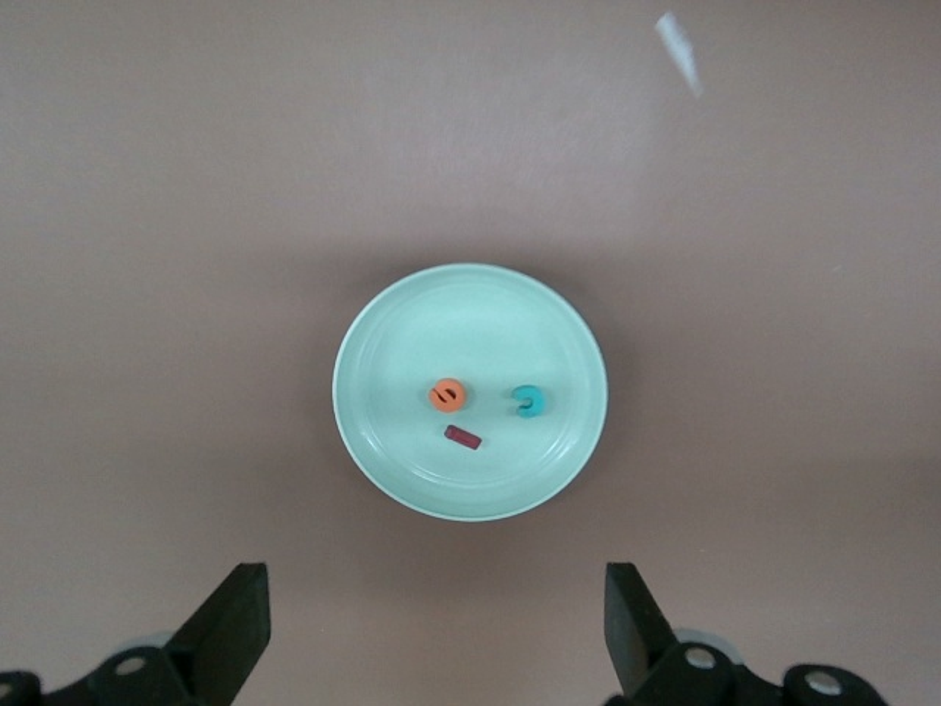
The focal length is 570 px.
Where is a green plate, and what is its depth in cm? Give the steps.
Pixel: (488, 327)
Opposite edges: (334, 391), (606, 391)
Span in the image = 606 - 334 = 272 px
Real span: about 19.7 cm
Distance = focal length * real span / span in the image = 570 * 19.7 / 272 = 41.3 cm
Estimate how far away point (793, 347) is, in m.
0.420
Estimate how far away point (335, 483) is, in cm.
46.4
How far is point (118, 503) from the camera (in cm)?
47.6
